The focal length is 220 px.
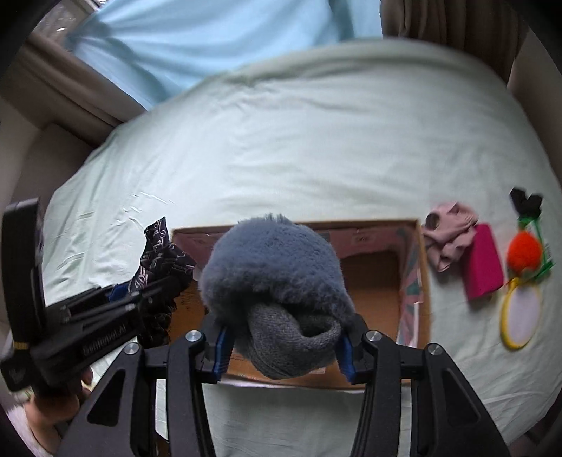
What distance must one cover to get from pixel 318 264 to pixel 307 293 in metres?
0.014

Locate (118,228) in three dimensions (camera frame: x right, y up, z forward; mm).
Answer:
(-449, 30, 477)

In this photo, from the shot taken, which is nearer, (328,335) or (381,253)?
(328,335)

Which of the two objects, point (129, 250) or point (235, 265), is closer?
point (235, 265)

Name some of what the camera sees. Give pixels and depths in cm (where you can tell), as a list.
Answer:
- grey fuzzy hat (274,267): 8.1 cm
- box (415,281): 18.5 cm
- magenta pouch (483,264)
- pink cloth (448,239): 20.8 cm
- pale green bed sheet (316,141): 35.1 cm
- scarf (162,250): 17.1 cm

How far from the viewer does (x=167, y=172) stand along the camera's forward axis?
46.5cm

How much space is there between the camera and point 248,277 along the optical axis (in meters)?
0.079

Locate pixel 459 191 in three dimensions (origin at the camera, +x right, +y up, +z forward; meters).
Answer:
(0.281, 0.076, 0.248)

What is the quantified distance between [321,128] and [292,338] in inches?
14.79

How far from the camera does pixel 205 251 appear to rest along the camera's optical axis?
30.7 cm

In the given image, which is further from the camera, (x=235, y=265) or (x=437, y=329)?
(x=437, y=329)

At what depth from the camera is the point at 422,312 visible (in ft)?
0.526

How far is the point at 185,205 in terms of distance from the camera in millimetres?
405

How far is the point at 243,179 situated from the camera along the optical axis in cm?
37.5

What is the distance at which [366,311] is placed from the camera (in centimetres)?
25.3

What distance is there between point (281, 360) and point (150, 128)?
819 mm

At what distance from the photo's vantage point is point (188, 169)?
0.435 m

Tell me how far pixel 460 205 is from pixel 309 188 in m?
0.230
